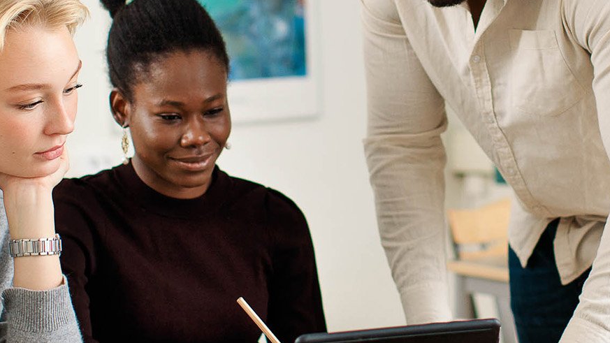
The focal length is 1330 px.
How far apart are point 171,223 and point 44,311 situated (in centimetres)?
35

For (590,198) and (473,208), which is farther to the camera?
(473,208)

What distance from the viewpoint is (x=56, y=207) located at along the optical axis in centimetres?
185

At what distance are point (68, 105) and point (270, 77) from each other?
3089 millimetres

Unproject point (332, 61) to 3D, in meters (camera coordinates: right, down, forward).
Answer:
(0.10, -0.40, 4.83)

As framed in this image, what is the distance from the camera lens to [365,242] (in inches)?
194

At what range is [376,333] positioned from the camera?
1.33 metres

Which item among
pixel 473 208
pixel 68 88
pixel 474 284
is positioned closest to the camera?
pixel 68 88

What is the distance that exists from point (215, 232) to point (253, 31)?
275 centimetres

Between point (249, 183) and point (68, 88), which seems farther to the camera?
point (249, 183)

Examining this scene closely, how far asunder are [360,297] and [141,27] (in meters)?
3.05

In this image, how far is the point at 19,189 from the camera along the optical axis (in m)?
1.61

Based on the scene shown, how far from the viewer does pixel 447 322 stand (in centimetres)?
143

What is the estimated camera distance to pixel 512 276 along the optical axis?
2059 mm

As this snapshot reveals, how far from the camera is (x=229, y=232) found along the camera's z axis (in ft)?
6.36

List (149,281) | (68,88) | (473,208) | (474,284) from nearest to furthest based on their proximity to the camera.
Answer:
(68,88) < (149,281) < (474,284) < (473,208)

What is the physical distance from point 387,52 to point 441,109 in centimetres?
13

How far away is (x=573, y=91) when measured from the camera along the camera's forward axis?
69.4 inches

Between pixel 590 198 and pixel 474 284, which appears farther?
pixel 474 284

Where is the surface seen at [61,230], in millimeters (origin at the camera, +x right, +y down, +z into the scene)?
(-332, 81, 1825)

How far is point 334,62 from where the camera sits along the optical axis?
484 centimetres

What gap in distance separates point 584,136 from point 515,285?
1.13ft

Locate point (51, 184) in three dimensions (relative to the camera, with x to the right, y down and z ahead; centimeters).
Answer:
(-31, 2, 163)
